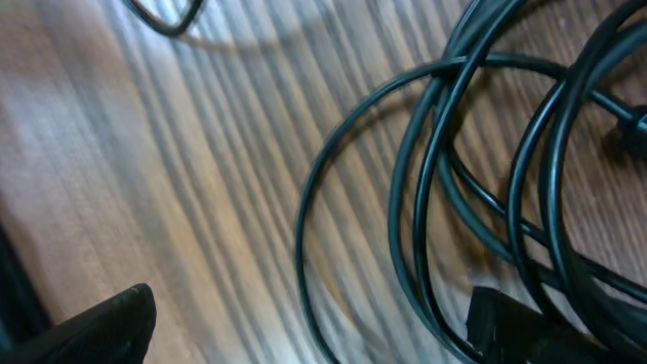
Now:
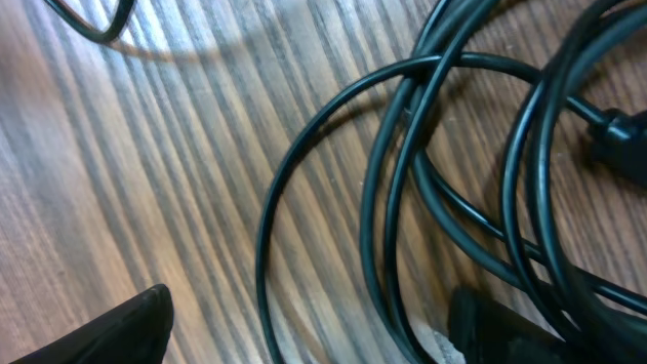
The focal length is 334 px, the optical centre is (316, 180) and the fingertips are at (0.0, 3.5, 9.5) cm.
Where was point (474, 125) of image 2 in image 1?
[501, 117]
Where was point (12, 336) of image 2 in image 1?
[98, 290]
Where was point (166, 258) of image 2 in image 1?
[229, 225]
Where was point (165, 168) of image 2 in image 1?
[227, 143]
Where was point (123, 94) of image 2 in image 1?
[189, 77]
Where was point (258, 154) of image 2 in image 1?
[313, 130]
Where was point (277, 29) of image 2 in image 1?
[332, 13]
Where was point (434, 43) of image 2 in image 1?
[462, 45]
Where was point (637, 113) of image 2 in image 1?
out of view
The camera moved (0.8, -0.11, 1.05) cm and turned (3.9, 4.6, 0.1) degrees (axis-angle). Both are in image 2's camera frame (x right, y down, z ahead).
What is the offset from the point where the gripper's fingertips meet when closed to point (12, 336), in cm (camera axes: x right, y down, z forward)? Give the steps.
Same point in image 1: (98, 290)
Lens distortion: small
Without the rotation = (98, 290) rotated by (-3.9, -4.6, -0.1) degrees = (51, 324)
Disparity in x = 51 - 12 = 39 px
Pixels from centre = 51 - 316 = -265 px
Depth = (focal length * move right - pixels from centre * move ahead) / disparity = (334 * 0.8 - (-265) * 1.05) / 39 = (267.2 - (-278.25)) / 39 = 545.45 / 39 = 14.0 cm
Right of the camera ≈ -12.9 cm
Down from the camera ≈ 6.6 cm
From the fingertips = (right, down, depth) - fingertips = (-12.9, 6.6, 14.0) - (0.0, 3.5, 9.5) = (-12.9, 3.1, 4.5) cm
Would the fingertips close on that exact spot? no
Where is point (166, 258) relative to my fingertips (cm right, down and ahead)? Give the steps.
Same point in image 1: (229, 225)
Lens distortion: small
Without the rotation = (229, 225) rotated by (-3.9, -4.6, -0.1) degrees = (199, 250)
Disparity in x = 199 - 166 = 33 px
Pixels from centre = 199 - 316 = -117 px
Depth = (focal length * move right - pixels from centre * move ahead) / disparity = (334 * 0.8 - (-117) * 1.05) / 33 = (267.2 - (-122.85)) / 33 = 390.05 / 33 = 11.8 cm
Right of the camera = (x - centre x) * depth / focal length = (166 - 316) * 11.8 / 334 = -5.3 cm
Down from the camera = (y - centre y) * depth / focal length = (258 - 180) * 11.8 / 334 = 2.8 cm
From the fingertips = (right, down, depth) - fingertips = (-5.3, 2.8, 11.8) - (0.0, 3.5, 9.5) = (-5.3, -0.7, 2.3) cm
Would the fingertips close on that exact spot? no
